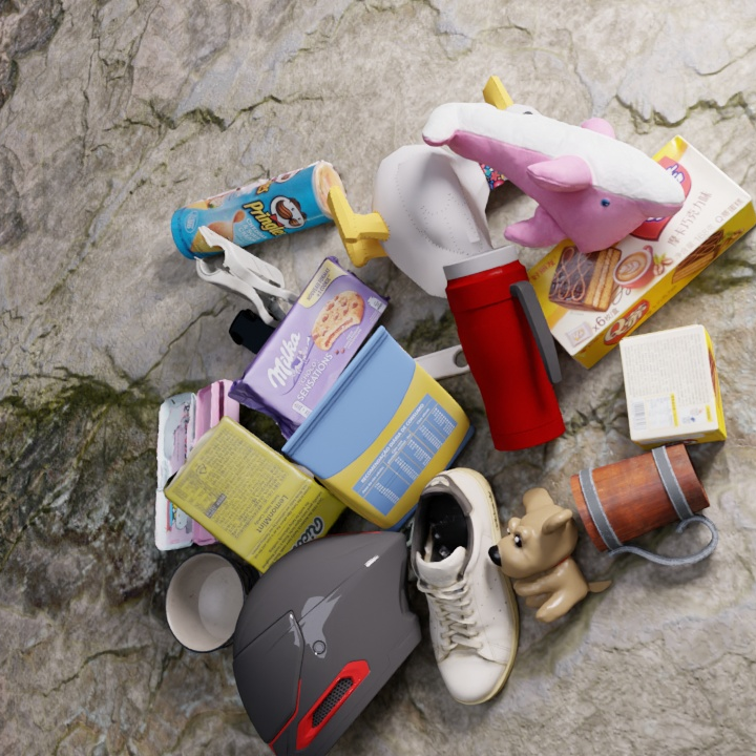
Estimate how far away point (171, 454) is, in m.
1.19
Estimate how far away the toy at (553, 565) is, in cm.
95.8
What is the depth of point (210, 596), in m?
1.11
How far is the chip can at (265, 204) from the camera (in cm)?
123.4
